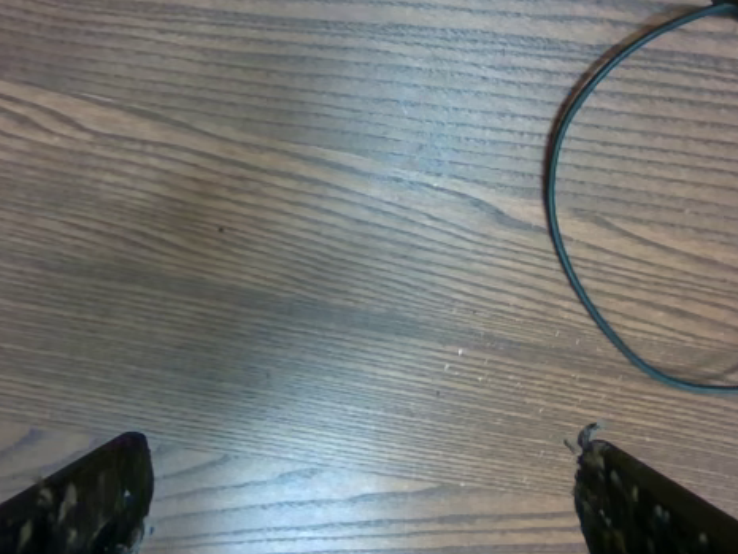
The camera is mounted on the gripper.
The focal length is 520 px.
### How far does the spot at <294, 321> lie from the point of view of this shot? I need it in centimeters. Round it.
26 cm

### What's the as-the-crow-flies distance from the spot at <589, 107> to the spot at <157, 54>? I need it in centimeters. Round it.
20 cm

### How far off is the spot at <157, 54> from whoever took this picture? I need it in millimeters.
225 mm

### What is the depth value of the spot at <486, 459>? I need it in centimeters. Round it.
29 cm

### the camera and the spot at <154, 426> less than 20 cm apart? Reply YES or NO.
NO

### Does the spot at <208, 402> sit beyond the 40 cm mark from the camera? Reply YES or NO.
NO

